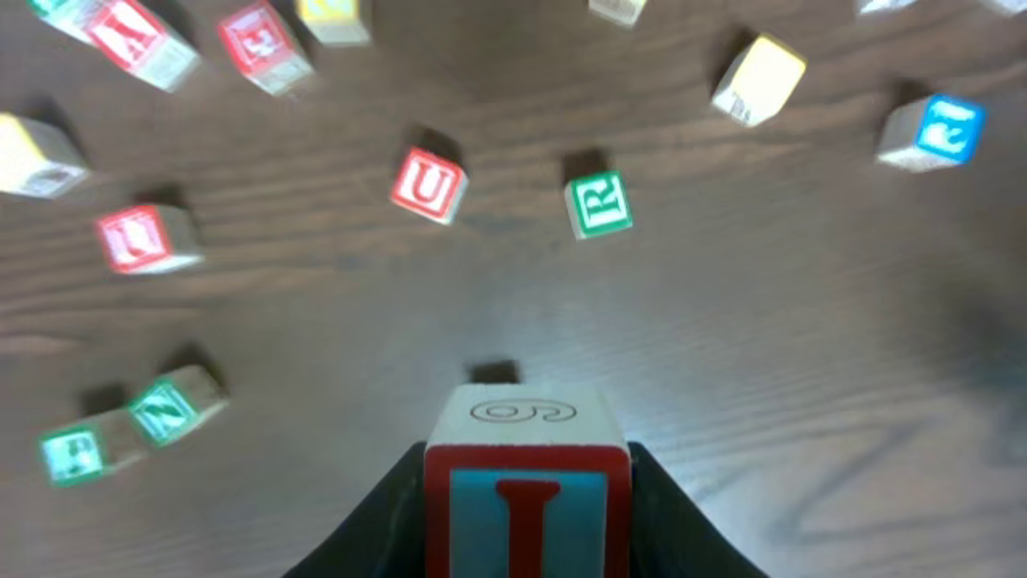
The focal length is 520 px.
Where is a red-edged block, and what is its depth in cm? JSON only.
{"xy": [429, 187], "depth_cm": 27.3}
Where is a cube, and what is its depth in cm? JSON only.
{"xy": [936, 127], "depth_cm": 27.5}
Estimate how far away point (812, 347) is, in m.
0.313
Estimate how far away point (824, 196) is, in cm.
30.7
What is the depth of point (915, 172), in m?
0.307
